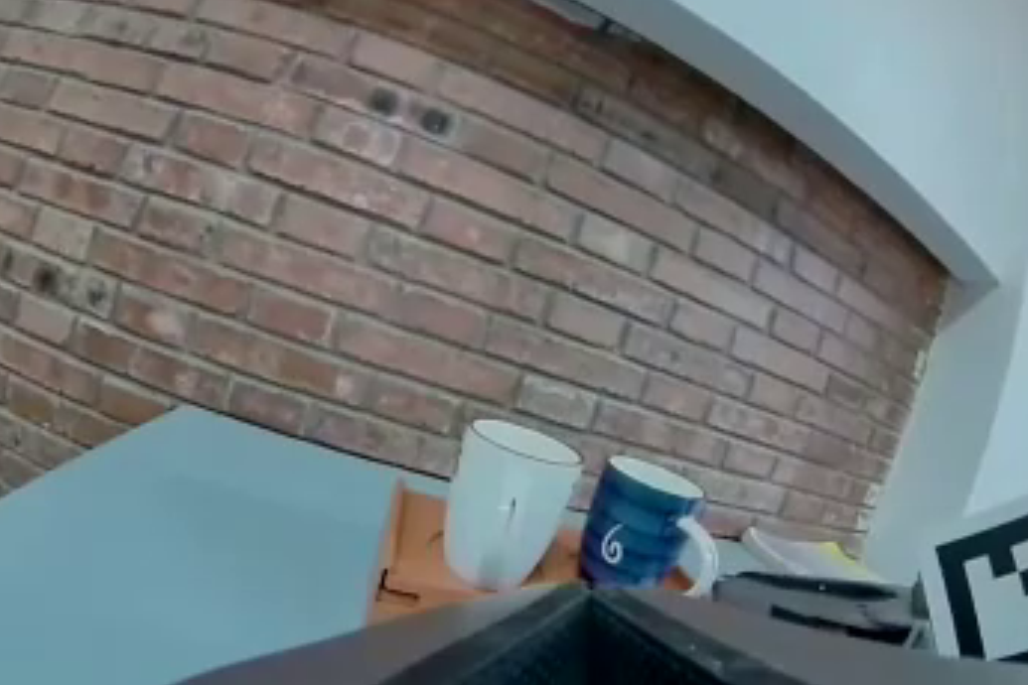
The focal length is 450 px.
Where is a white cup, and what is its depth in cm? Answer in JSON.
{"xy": [514, 483], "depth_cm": 24.2}
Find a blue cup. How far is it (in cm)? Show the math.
Pixel: (645, 510)
Endpoints: (588, 519), (701, 529)
Apparent size = sqrt((701 - 588)^2 + (529 - 519)^2) = 113 px
Real size ≈ 7.5 cm
Depth = focal length * real size / apparent size = 450 * 7.5 / 113 = 29.9 cm
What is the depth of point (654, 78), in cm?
58.5
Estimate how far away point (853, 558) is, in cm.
86.1
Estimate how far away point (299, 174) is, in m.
0.473
